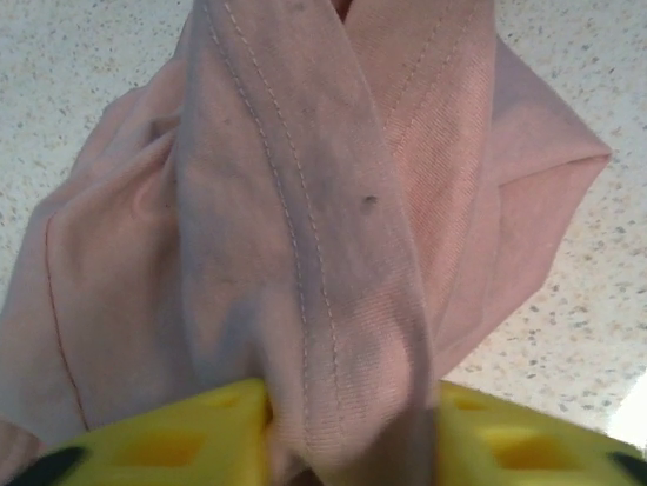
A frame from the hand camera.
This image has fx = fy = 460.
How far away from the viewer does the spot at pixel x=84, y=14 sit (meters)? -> around 0.321 meters
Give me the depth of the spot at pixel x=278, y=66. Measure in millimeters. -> around 91 millimeters
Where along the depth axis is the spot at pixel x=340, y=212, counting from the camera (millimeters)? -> around 89 millimeters
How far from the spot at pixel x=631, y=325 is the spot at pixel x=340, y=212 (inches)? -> around 7.4 inches
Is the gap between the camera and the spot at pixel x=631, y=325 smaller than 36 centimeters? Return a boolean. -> true
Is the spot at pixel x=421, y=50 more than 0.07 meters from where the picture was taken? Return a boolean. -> true
